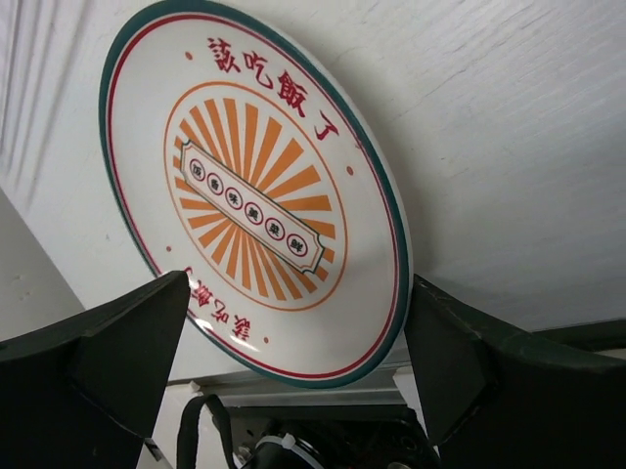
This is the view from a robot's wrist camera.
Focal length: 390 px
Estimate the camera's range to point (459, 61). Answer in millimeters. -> Approximately 106 millimeters
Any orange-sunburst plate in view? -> Yes
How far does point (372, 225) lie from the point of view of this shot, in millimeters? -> Approximately 134 millimeters
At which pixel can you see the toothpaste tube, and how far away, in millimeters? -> No toothpaste tube in this image
